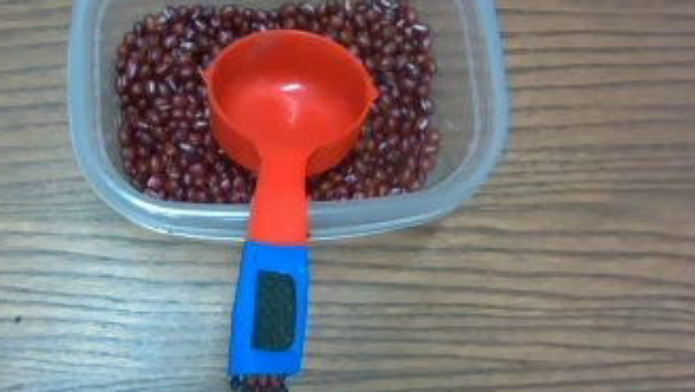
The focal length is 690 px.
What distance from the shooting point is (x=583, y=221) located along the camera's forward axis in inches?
13.59

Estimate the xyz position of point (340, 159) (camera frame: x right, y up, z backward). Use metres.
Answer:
(-0.004, 0.015, -0.299)

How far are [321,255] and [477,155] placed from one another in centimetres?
8.9

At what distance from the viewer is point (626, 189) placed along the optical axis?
353mm

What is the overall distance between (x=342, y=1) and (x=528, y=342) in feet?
0.566

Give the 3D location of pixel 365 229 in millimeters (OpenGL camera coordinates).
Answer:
(6, -13, -255)

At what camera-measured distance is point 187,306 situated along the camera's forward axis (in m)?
0.297

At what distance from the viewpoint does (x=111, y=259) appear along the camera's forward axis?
0.965 ft

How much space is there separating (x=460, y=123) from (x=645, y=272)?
0.425ft

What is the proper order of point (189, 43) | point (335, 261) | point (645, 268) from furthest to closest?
1. point (645, 268)
2. point (335, 261)
3. point (189, 43)

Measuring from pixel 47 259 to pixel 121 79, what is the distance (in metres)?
0.088

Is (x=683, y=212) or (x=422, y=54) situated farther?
(x=683, y=212)

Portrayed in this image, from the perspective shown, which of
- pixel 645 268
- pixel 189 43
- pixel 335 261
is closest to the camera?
pixel 189 43

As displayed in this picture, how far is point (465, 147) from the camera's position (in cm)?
27.3

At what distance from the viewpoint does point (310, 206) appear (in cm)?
24.6

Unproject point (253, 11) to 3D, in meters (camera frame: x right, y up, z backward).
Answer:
(-0.041, 0.079, -0.300)

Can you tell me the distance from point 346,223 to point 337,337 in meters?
0.079

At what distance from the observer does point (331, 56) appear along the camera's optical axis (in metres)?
0.289

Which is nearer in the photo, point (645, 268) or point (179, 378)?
point (179, 378)

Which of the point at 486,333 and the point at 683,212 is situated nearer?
the point at 486,333

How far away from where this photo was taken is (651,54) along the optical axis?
373 millimetres

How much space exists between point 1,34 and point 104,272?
0.409 ft

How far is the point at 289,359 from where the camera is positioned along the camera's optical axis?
0.207m
